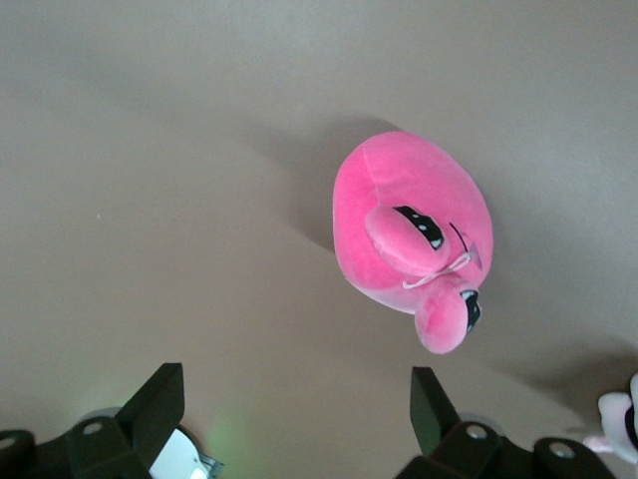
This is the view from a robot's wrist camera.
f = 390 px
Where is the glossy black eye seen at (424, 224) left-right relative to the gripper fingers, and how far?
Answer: right 8.1 cm
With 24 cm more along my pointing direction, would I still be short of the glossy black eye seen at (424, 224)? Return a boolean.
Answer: false
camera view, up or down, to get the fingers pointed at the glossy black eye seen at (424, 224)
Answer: up
